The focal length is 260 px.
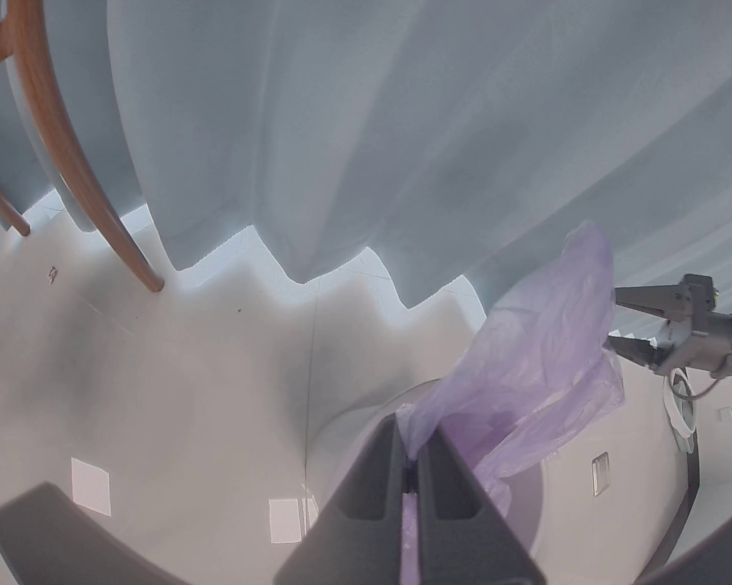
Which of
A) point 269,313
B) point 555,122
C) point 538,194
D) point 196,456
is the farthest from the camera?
point 269,313

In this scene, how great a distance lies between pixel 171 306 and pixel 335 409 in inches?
11.70

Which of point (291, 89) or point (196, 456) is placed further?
point (196, 456)

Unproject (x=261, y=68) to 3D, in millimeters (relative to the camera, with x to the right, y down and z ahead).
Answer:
(-103, -203, 190)

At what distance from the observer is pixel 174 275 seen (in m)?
0.385

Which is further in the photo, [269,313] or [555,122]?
[269,313]

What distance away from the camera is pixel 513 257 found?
418mm

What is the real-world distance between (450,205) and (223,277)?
36.6cm

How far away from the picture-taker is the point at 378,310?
487mm

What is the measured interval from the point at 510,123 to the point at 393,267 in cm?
29.1

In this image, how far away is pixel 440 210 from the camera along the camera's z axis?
32.4cm

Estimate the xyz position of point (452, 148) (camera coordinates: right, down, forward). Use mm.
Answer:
(95, -164, 264)

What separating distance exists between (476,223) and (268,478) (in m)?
0.441

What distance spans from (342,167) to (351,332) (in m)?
0.297

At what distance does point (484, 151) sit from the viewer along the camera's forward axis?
9.52 inches

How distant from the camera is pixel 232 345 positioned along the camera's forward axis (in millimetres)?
381

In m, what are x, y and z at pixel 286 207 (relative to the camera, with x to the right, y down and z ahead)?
(-0.095, -0.099, 0.302)

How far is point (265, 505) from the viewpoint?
12.06 inches

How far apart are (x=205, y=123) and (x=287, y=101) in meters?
0.081

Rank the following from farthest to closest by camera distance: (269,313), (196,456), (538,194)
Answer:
(269,313) > (196,456) > (538,194)

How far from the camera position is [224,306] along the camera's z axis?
0.398 meters

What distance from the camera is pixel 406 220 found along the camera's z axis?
1.232 feet
